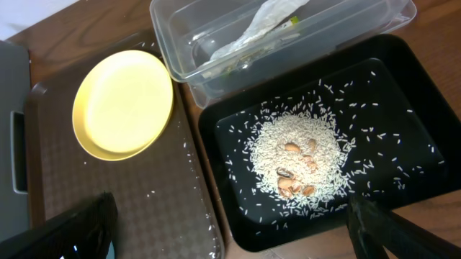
> Does the brown tray at pixel 167,224 appear on the left or right relative to the tool tip?
left
> The brown tray at pixel 167,224: still ahead of the fingertips after they advance 38 cm in the direction they face?
No
> I need the approach-axis distance from the fingertips to the yellow plate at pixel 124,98. Measure in cm. Digits only.
30
